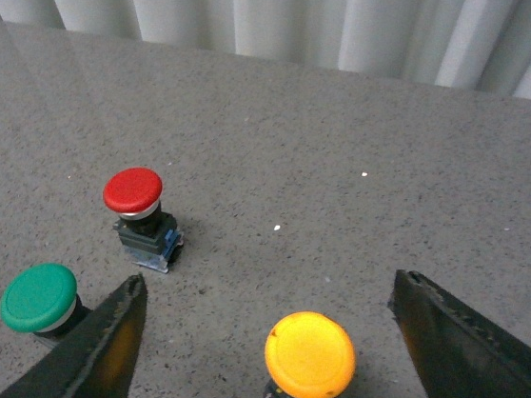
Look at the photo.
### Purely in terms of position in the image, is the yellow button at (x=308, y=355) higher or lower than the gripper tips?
lower

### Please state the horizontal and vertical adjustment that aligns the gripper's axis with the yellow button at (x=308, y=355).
2.8cm to the right / 7.1cm down

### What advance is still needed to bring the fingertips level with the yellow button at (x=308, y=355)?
3.2cm

